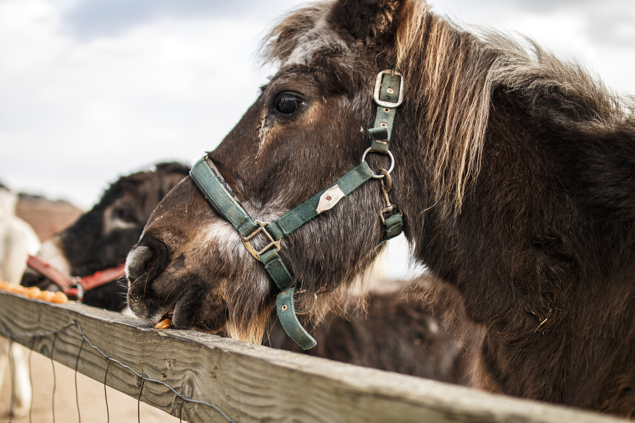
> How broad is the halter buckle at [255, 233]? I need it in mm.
roughly 41 mm
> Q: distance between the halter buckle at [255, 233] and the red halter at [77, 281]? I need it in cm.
Estimated: 82.3 cm.
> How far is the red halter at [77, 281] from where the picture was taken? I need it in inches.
The camera is 47.1 in from the red halter at [77, 281].
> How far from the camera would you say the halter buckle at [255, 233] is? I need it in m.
Depth: 0.563 m.
